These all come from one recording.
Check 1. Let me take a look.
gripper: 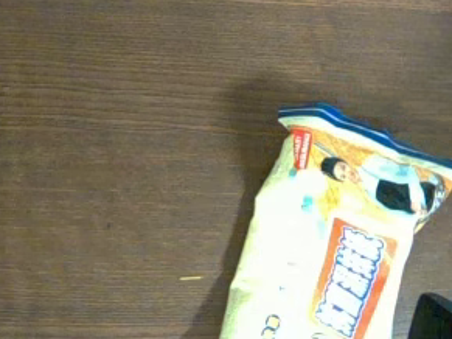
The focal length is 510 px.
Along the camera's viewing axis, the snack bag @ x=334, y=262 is 35.9 cm out.
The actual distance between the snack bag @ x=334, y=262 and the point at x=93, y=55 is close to 23.0 cm.
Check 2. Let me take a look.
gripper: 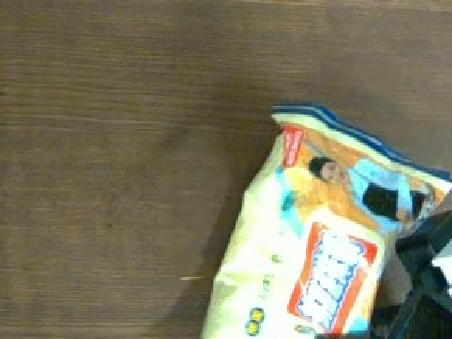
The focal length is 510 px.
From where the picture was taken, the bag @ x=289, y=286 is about 36.0 cm away.
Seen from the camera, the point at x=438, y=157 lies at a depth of 41.7 cm.
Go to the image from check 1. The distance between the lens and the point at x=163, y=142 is 37.9 cm.
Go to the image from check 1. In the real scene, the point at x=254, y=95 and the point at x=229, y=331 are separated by 17.5 cm, point to point.
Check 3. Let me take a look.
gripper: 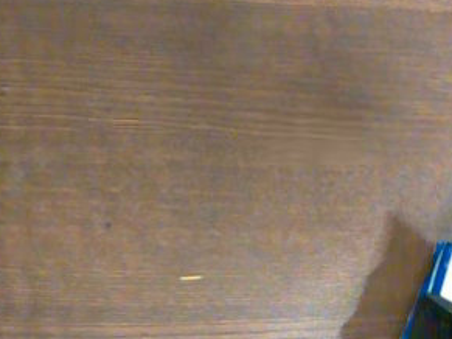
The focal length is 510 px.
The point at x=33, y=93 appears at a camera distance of 36.4 cm.
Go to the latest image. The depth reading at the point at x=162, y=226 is 37.6 cm.
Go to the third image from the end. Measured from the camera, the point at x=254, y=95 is 39.4 cm away.
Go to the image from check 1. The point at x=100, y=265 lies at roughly 36.6 cm from the camera.
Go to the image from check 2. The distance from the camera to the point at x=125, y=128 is 37.5 cm.
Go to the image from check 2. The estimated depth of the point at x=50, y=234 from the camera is 36.1 cm.
